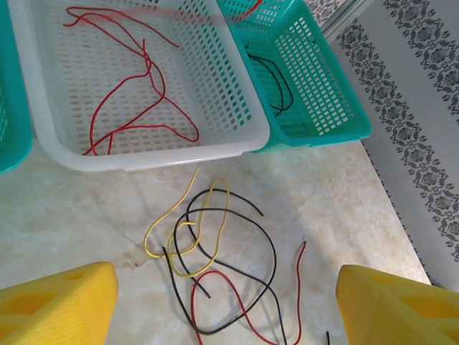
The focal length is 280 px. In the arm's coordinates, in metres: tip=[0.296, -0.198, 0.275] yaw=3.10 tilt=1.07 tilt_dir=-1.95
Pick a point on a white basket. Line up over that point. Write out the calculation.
White basket: pixel (74, 65)
Where the gripper would land: (95, 314)
Offset right in the picture ≈ -0.098 m
Offset up in the picture ≈ 0.298 m
Picture right, in the arm's axes = (cos(yaw), sin(yaw)) = (cos(3.10), sin(3.10)) = (-0.999, 0.042)
Picture up, in the arm's axes = (-sin(yaw), cos(yaw)) = (-0.042, -0.999)
Move = offset right · picture right + offset up · picture up = -0.098 · (-0.999, 0.042) + 0.298 · (-0.042, -0.999) = (0.085, -0.302) m
New position = tip + move = (0.296, -0.198) + (0.085, -0.302) = (0.381, -0.500) m
Distance to move = √(0.085² + (-0.302)²) = 0.314 m
Lined up before moving (within 0.02 m)? 0.314 ≥ 0.02, so no
